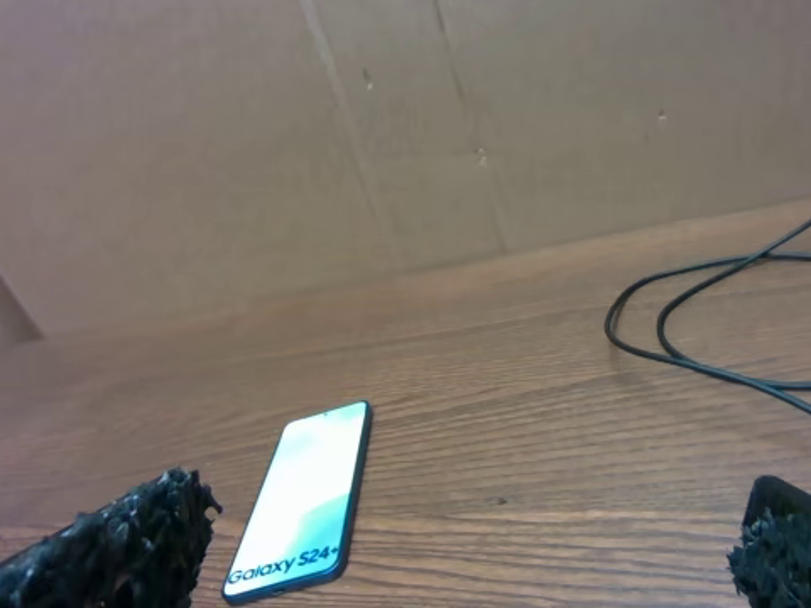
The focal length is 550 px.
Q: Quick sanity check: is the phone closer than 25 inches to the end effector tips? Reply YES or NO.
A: YES
